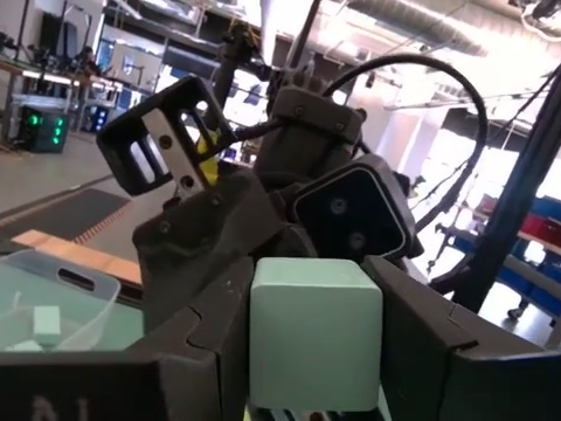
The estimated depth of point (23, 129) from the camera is 3.9 m.
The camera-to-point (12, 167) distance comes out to 3.3 m.
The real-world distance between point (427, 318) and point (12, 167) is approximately 4.1 m.
